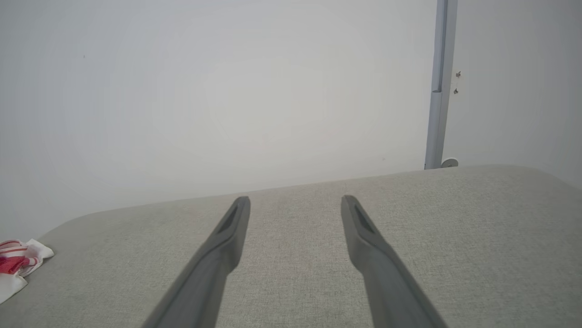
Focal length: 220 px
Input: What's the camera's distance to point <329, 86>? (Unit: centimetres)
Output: Around 52.3 cm.
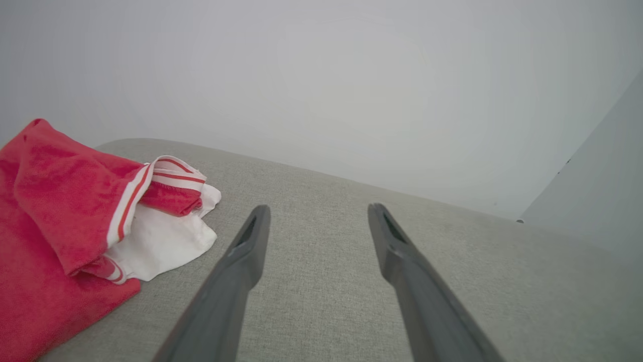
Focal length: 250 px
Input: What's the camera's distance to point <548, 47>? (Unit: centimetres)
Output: Around 49.3 cm.
